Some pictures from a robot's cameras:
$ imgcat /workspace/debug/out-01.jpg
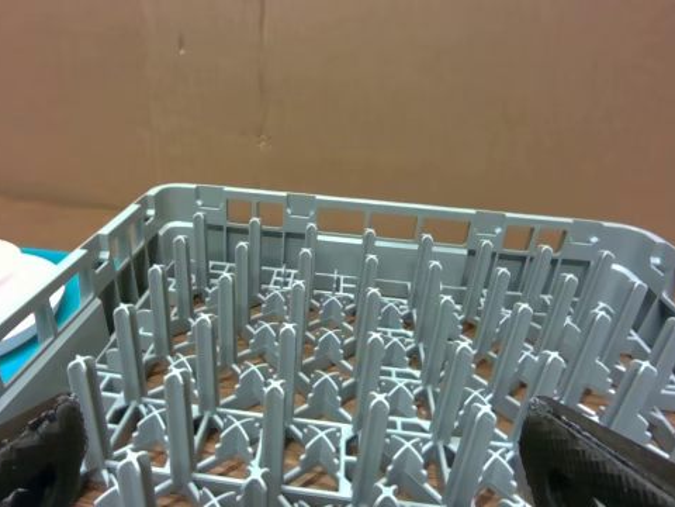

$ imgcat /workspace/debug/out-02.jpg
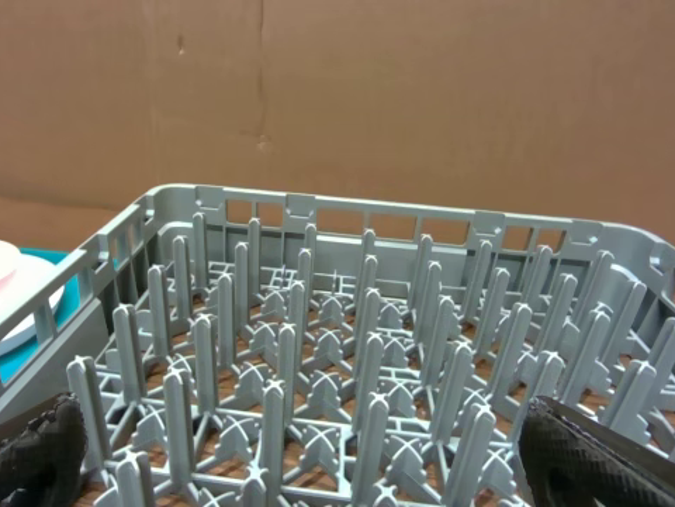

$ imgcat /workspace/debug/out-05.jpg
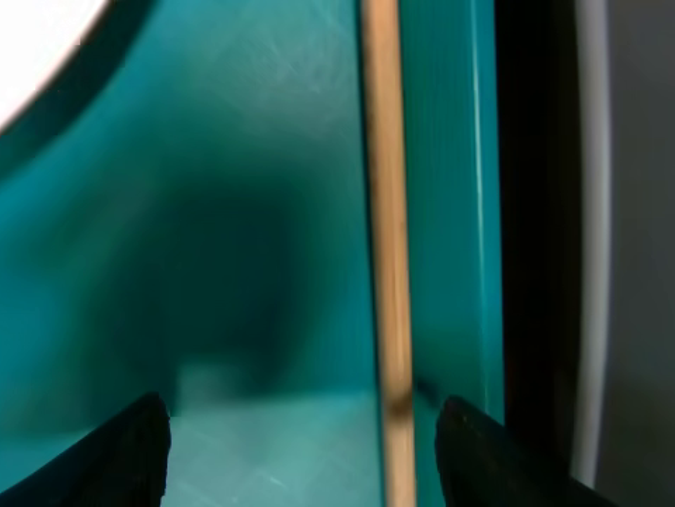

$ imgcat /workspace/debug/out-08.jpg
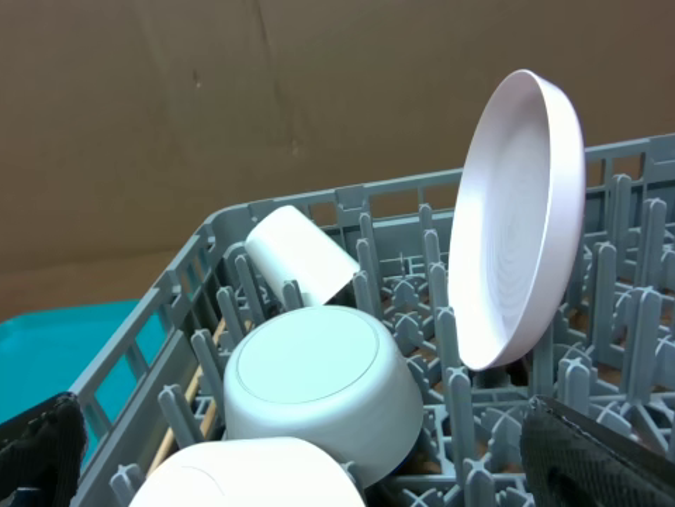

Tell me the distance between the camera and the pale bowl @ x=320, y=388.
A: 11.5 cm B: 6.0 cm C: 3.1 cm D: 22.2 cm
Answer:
D
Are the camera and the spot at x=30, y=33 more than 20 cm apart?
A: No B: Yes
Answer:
B
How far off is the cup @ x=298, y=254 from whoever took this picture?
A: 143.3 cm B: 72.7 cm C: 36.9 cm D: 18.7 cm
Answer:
C
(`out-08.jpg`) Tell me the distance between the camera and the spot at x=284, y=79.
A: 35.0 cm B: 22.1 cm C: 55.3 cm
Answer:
C
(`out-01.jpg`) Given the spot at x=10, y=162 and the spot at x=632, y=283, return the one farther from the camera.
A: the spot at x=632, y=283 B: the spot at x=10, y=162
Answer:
B
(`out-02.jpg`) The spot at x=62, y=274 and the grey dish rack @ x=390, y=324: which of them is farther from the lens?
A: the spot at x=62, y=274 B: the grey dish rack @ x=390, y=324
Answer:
B
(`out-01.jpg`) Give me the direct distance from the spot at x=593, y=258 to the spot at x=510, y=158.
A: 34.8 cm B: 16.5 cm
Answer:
B
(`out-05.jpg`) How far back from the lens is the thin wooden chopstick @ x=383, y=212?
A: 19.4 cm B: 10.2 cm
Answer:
B
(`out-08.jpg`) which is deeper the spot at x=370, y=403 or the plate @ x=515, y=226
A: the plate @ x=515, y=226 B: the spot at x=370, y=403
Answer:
A
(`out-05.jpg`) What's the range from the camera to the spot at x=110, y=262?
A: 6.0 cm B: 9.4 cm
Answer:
B
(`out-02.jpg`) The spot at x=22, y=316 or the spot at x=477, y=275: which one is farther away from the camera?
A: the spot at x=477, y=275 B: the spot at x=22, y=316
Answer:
A
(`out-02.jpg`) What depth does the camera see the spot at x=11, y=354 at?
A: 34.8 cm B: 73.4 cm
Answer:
A
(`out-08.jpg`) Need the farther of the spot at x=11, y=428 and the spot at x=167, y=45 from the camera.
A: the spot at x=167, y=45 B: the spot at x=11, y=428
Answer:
A
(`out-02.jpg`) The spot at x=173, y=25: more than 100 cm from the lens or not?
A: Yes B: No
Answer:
B
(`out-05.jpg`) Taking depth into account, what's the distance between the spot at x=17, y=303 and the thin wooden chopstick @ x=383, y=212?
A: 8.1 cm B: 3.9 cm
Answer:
A
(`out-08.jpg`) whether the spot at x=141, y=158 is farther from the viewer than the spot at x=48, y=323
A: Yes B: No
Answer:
A
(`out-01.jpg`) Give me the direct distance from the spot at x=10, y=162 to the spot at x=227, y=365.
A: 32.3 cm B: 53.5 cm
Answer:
B
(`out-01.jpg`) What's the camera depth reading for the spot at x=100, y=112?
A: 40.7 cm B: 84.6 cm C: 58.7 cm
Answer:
C
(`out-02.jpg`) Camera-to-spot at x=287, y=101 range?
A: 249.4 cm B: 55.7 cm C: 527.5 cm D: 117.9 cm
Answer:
B
